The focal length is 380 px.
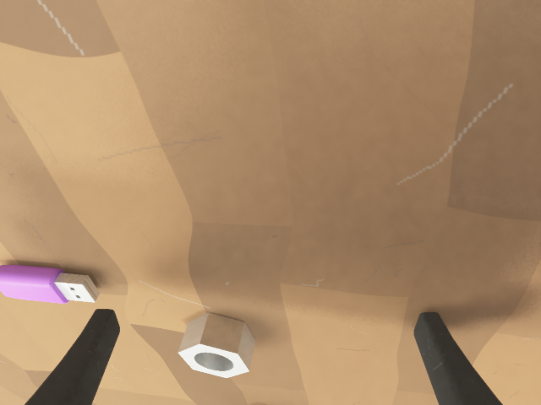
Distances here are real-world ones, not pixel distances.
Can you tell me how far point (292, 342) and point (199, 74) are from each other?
0.390 ft

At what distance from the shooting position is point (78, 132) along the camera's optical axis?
0.098 meters

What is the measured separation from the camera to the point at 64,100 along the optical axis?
9.2 centimetres

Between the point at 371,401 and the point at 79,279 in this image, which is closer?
the point at 79,279

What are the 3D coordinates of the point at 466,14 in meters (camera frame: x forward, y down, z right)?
(0.067, -0.033, 0.035)

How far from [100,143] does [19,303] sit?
118 millimetres

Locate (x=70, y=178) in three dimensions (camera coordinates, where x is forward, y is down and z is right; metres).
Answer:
(0.111, -0.007, -0.059)

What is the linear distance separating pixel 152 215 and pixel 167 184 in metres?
0.016

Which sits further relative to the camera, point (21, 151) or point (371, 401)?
point (371, 401)

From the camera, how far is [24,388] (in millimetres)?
263

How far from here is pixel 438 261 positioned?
111 mm

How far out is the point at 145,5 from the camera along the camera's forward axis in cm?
7.4

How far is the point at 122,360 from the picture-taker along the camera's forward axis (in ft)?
0.659

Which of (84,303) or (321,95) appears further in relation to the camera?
(84,303)

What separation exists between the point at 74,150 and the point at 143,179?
0.064ft

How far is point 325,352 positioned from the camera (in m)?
0.160

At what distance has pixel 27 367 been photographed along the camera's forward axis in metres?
0.231
